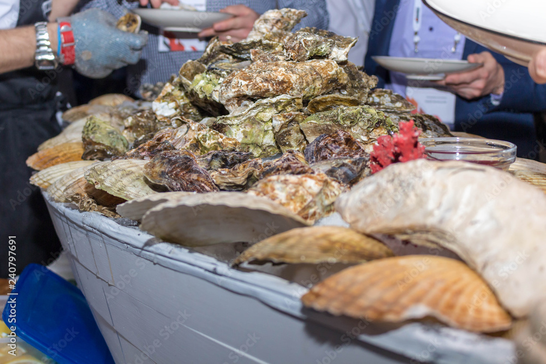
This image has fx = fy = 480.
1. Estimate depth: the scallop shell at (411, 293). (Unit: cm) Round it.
28 centimetres
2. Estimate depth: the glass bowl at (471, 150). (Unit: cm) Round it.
46 centimetres
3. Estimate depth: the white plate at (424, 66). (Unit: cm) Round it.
81 centimetres
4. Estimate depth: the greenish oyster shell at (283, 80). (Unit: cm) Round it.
53 centimetres
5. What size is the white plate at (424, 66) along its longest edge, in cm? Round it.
19 centimetres
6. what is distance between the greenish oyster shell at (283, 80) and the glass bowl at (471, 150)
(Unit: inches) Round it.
8 inches
